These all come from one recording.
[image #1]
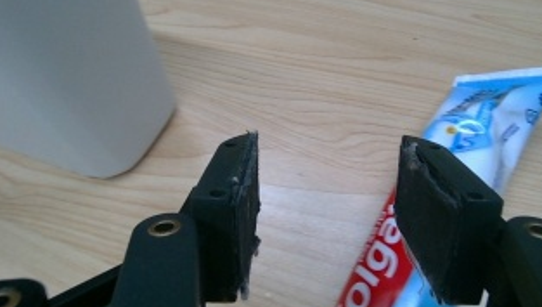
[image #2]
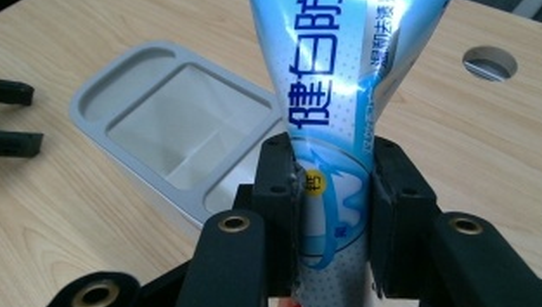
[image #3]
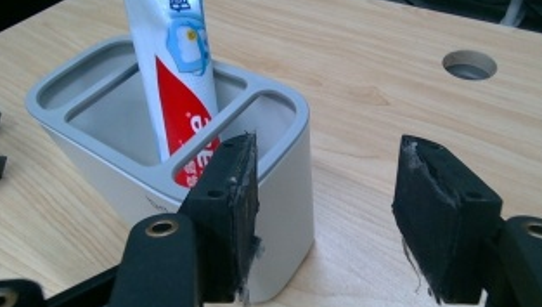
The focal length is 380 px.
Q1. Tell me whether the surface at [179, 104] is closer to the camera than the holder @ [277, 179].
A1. No.

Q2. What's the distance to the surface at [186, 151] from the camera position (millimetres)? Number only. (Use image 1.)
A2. 214

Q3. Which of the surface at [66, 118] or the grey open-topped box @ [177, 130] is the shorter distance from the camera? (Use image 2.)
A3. grey open-topped box @ [177, 130]

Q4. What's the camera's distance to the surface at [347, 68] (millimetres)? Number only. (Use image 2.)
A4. 83

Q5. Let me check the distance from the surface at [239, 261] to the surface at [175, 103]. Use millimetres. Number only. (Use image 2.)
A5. 192

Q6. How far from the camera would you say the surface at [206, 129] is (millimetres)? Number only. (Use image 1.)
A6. 222

